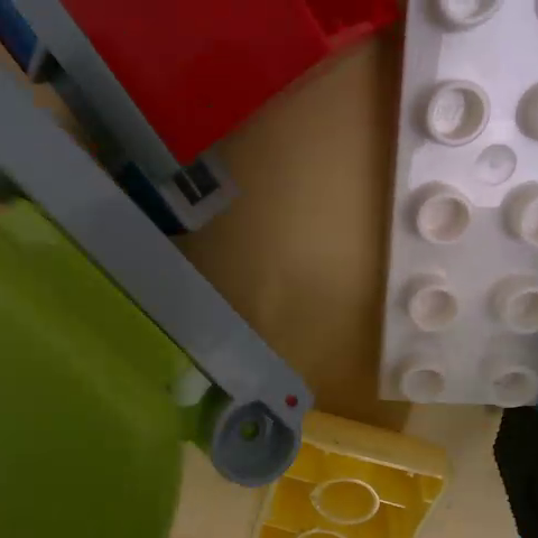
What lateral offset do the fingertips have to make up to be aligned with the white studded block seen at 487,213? Right by 3 centimeters
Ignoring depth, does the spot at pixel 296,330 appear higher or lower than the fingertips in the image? Higher
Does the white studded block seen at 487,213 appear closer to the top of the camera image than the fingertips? Yep
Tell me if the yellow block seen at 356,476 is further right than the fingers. Yep
